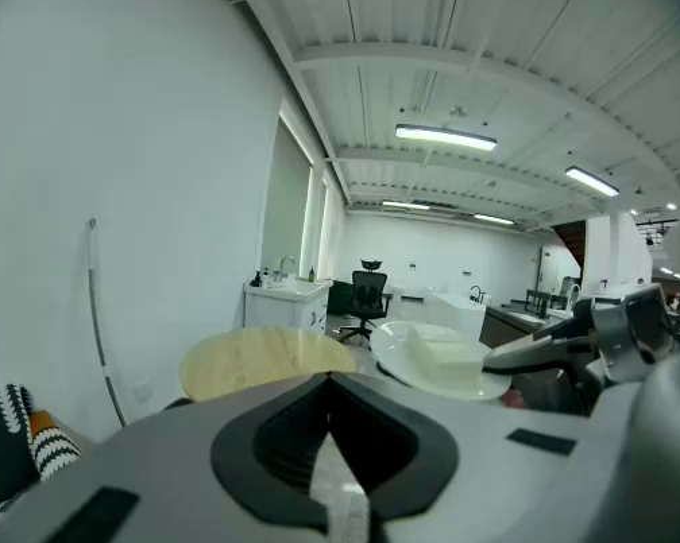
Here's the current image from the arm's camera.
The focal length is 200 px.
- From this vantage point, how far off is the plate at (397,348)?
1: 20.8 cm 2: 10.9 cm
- 1
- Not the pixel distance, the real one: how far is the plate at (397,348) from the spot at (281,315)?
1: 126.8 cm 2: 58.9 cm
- 1
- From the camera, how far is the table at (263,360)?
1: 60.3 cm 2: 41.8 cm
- 1
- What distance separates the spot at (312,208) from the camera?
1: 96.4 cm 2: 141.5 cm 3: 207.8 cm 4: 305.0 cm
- 4
